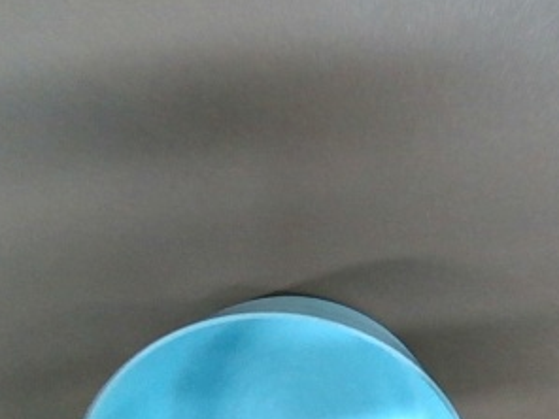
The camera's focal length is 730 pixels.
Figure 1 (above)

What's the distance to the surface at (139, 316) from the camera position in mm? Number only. 264
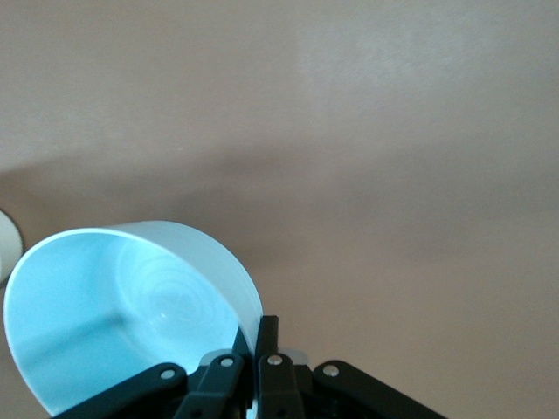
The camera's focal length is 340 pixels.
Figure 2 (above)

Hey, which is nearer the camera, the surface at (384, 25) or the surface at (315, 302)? surface at (384, 25)
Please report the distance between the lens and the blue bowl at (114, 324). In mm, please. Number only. 179
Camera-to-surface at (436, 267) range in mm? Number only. 364
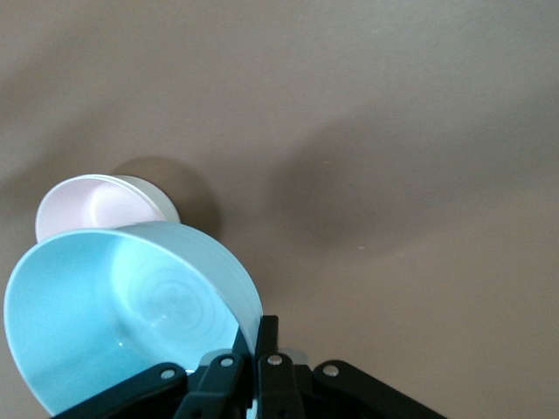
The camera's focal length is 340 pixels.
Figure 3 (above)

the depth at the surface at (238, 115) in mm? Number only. 286
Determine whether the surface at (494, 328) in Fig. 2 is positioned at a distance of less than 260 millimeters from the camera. No
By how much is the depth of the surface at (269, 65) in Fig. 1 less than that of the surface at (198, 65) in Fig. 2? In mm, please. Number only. 91
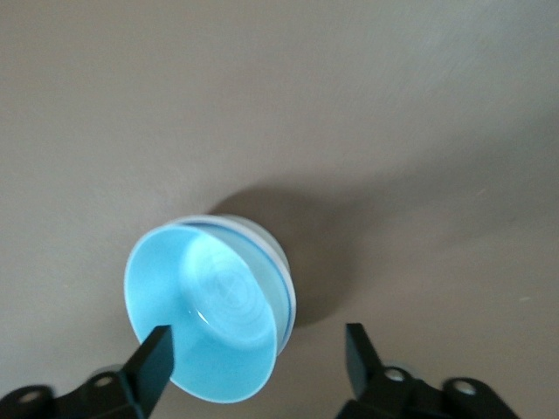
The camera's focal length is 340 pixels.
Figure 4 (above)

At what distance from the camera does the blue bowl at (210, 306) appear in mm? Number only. 269
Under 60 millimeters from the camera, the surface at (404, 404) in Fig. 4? No
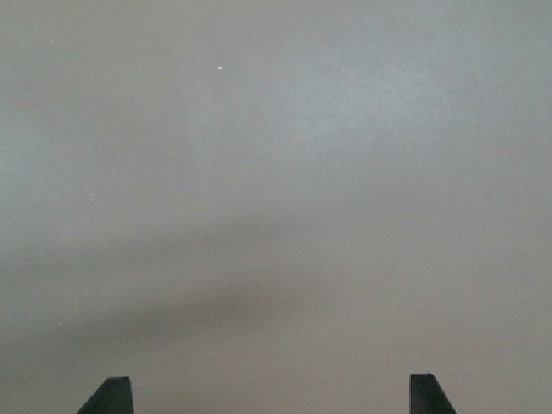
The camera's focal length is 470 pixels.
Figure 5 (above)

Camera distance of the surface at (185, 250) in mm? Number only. 628
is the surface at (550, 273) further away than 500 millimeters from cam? Yes
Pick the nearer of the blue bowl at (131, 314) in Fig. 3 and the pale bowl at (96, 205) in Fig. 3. blue bowl
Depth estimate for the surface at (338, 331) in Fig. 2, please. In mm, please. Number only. 396
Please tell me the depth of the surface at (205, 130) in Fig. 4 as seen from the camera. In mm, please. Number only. 254
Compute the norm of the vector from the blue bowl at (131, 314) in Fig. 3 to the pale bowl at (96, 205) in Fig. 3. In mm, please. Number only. 160
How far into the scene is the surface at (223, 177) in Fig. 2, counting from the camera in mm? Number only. 357
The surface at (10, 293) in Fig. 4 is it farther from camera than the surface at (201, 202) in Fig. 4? Yes
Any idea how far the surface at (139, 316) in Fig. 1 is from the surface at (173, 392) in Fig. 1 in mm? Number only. 29
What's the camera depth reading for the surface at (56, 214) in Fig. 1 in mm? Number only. 260
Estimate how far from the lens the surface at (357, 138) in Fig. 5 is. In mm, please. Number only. 605
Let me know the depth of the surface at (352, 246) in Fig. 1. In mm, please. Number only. 247
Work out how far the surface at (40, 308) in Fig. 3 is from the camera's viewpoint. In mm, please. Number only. 154
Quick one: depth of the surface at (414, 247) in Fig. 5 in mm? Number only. 619
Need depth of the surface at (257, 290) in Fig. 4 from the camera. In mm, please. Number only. 259
